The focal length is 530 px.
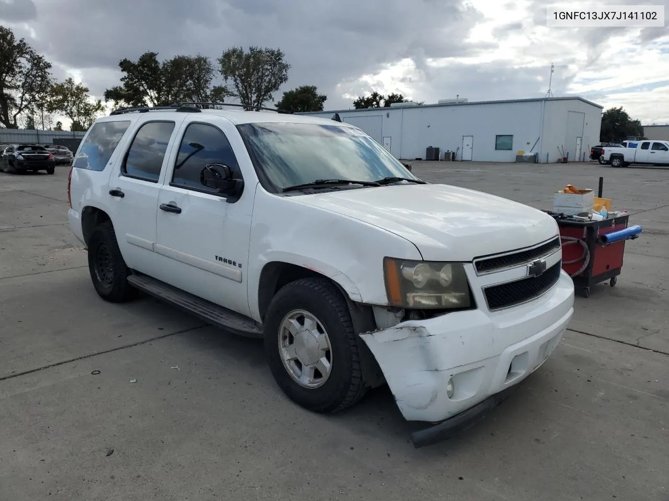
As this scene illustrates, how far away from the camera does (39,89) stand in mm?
52562

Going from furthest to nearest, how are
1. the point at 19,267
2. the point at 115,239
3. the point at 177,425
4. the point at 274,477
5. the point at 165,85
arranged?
the point at 165,85 → the point at 19,267 → the point at 115,239 → the point at 177,425 → the point at 274,477

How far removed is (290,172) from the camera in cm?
372

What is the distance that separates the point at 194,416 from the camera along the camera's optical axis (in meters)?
3.33

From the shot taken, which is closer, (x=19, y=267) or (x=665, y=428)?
(x=665, y=428)

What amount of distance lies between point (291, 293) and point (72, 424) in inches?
60.5

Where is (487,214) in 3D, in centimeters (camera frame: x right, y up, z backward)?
(95, 22, -330)

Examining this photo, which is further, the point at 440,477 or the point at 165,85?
the point at 165,85

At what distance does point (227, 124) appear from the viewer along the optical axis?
3.98 m

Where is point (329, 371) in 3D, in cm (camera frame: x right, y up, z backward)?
(-3, -71, -314)

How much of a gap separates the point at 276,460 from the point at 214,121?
2515 millimetres

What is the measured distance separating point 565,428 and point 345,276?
166 centimetres

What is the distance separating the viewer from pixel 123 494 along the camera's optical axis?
260 centimetres

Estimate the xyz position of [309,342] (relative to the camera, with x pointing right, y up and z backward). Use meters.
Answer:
(-0.15, -0.55, -3.22)

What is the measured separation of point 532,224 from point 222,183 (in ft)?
6.60

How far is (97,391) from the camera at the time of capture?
3633 mm

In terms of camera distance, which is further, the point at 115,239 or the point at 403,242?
the point at 115,239

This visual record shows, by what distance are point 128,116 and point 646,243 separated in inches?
325

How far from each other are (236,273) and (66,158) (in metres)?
33.6

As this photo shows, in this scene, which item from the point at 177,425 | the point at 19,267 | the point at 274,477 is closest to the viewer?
the point at 274,477

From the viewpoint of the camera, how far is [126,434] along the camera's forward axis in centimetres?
312

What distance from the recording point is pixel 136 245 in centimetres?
480

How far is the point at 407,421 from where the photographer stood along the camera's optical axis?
330 cm
